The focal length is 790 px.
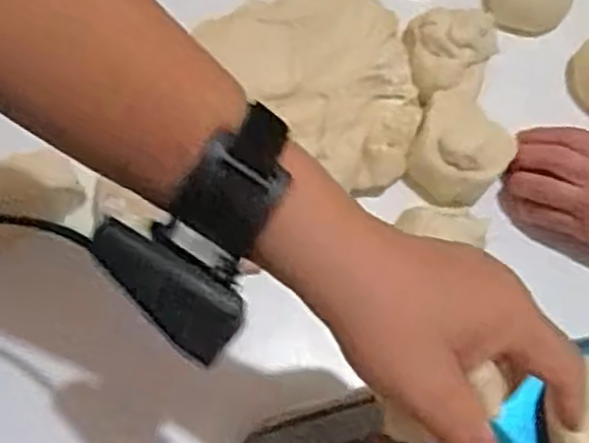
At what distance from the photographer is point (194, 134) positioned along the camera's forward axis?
30.7 cm

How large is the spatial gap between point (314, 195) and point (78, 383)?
0.27m

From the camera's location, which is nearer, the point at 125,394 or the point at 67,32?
the point at 67,32

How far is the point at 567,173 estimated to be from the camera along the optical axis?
546 millimetres

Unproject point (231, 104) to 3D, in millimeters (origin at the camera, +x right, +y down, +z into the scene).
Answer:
(-25, -46, 312)

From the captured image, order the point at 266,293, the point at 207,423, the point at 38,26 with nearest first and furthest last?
the point at 38,26
the point at 207,423
the point at 266,293

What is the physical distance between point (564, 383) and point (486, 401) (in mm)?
35

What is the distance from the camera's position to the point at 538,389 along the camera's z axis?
0.41m

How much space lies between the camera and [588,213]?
1.783 feet

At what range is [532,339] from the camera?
32.4 centimetres

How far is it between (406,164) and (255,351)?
0.570ft

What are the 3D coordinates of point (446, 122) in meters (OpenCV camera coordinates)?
(0.109, -0.071, 0.563)

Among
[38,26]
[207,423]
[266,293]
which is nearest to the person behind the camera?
[38,26]

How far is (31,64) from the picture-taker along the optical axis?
30.3cm

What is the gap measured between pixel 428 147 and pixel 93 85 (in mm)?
310

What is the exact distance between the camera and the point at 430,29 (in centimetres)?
59.9

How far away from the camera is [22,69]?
0.993 feet

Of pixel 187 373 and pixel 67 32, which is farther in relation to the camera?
pixel 187 373

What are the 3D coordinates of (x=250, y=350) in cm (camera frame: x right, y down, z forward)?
(-3.2, 9.2, 56.6)

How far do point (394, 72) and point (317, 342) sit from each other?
20.5 cm

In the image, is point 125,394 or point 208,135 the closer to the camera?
point 208,135

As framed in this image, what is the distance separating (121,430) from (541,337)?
0.29 metres

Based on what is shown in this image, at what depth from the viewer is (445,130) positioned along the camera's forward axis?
0.56 m
